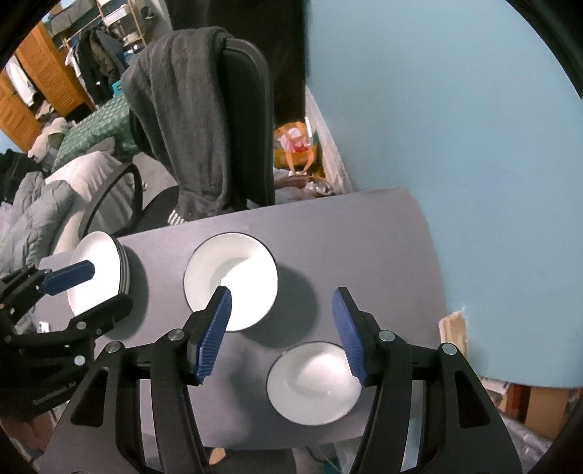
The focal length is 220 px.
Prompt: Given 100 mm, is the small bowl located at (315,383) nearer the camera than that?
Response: no

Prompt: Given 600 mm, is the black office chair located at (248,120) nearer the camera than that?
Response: yes

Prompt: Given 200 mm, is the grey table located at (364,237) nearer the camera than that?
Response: no

